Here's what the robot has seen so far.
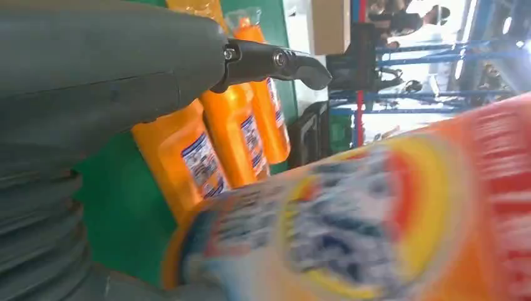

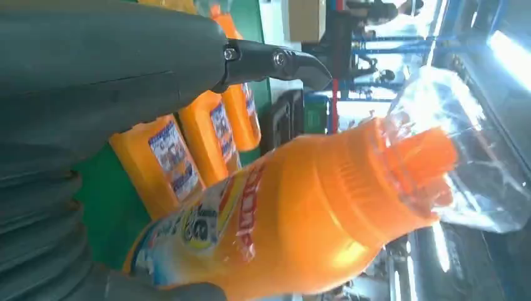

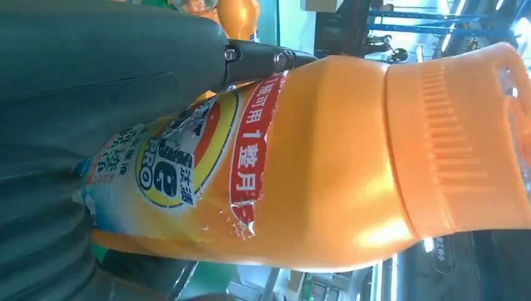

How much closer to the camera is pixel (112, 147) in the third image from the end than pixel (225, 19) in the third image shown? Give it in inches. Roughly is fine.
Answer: 5
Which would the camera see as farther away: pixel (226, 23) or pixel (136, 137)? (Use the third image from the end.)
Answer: pixel (226, 23)
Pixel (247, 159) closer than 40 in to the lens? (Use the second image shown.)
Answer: Yes
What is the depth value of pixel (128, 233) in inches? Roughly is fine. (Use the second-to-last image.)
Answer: 13
